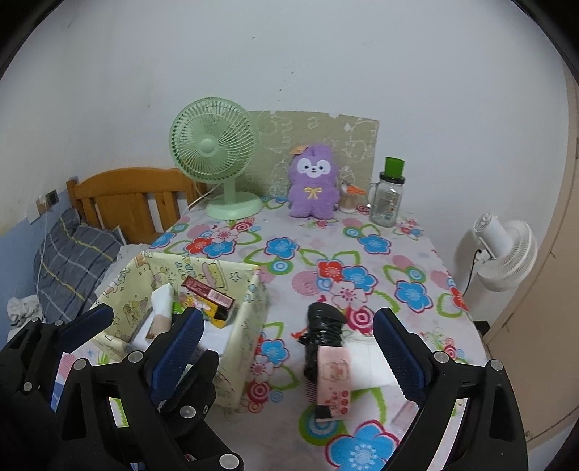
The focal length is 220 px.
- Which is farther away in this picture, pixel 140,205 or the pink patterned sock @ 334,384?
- pixel 140,205
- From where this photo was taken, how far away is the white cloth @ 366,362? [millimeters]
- 238 mm
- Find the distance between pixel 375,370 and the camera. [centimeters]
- 23.1 cm
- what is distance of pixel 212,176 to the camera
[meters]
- 0.504 m
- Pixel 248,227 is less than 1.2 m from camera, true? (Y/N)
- Y
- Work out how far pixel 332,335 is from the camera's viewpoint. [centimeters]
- 27.1 cm
